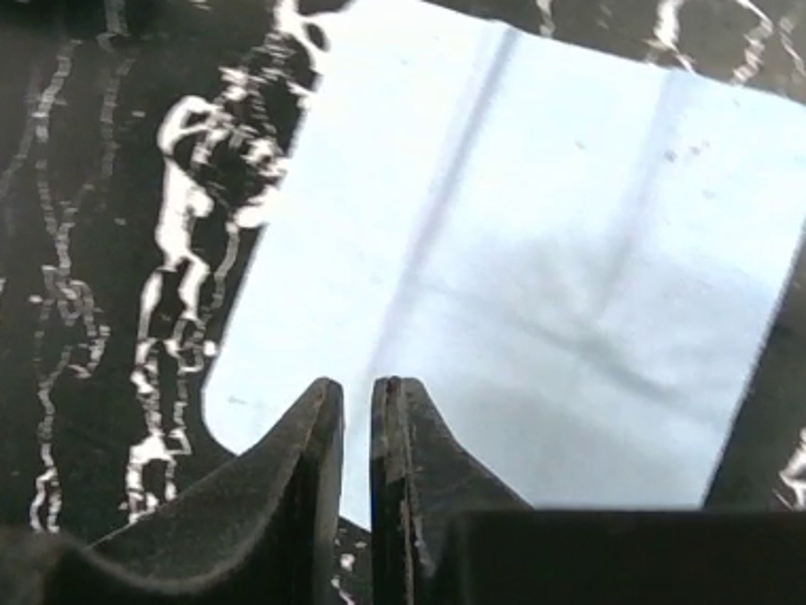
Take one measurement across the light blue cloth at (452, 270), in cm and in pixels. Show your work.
Physical size ≈ 12.9 cm
Endpoints: (281, 211), (750, 373)
Size in the image = √((750 − 281)² + (373 − 211)²) = 496 px
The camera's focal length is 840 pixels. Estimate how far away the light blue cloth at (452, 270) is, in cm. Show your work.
Distance = focal length × physical size / size in the image = 840 × 12.9 / 496 = 21.8 cm
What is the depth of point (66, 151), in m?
0.27
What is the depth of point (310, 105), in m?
0.23
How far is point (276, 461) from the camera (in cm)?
10.1
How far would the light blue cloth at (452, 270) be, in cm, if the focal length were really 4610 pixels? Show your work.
Distance = focal length × physical size / size in the image = 4610 × 12.9 / 496 = 119.9 cm
